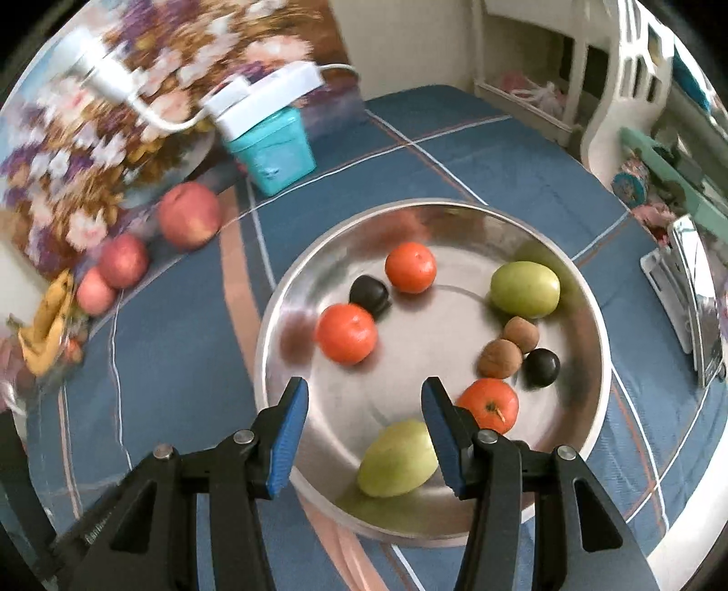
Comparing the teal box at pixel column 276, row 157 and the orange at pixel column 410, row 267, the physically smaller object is the orange.
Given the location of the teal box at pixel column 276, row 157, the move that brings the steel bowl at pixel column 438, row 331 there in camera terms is 144 millimetres to the left, 177 millimetres up and 60 millimetres forward.
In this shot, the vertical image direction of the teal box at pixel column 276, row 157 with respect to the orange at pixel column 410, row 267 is up.
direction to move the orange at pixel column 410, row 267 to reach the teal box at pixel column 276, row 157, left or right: left
